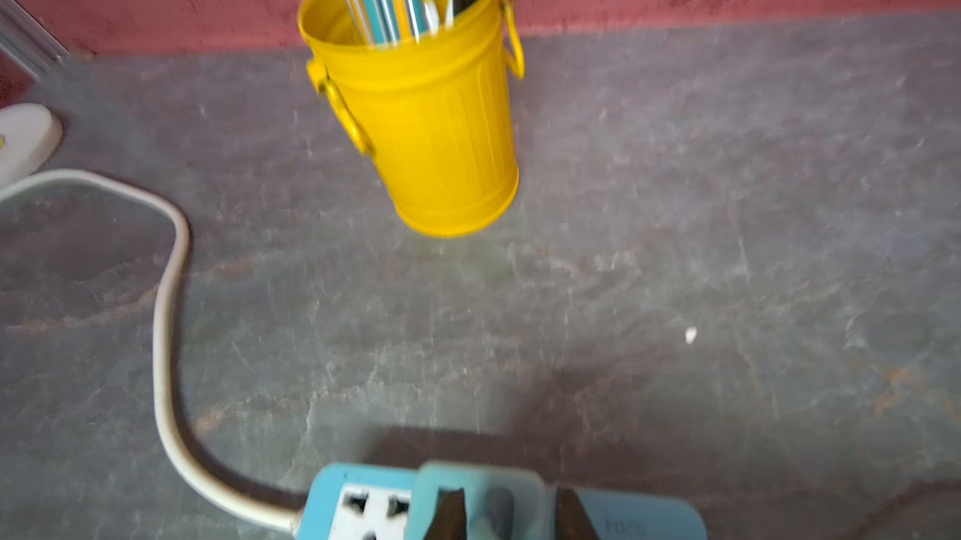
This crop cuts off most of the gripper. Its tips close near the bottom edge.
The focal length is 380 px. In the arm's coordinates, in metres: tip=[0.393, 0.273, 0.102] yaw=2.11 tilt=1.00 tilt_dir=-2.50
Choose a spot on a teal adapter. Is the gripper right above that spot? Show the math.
Teal adapter: at (481, 483)
Spot straight below the gripper: (544, 525)
Error right in the image ≈ -0.012 m
Error up in the image ≈ 0.008 m
Image right, in the arm's axes = (cos(yaw), sin(yaw)) = (cos(2.11), sin(2.11)) = (-0.513, 0.858)
Image up, in the arm's axes = (-sin(yaw), cos(yaw)) = (-0.858, -0.513)
Move = error right * image right + error up * image up = -0.012 * (-0.513, 0.858) + 0.008 * (-0.858, -0.513) = (-0.001, -0.014) m
Goal = tip + move = (0.393, 0.273) + (-0.001, -0.014) = (0.392, 0.259) m
Length of the move = sqrt((-0.001)^2 + (-0.014)^2) = 0.014 m
Lined up (within 0.02 m)? 0.014 < 0.02, so yes
